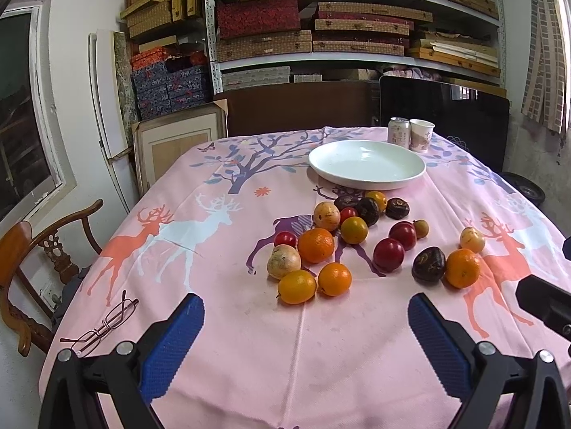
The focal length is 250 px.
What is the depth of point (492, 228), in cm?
34.0
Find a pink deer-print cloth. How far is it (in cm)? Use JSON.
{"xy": [325, 390], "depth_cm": 17.8}
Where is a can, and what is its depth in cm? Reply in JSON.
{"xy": [399, 125], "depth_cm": 59.5}
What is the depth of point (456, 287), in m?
0.258
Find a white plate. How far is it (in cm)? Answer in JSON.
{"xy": [366, 165], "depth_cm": 55.0}
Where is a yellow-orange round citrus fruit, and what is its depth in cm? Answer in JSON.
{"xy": [334, 278], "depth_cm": 25.8}
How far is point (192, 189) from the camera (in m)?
0.491
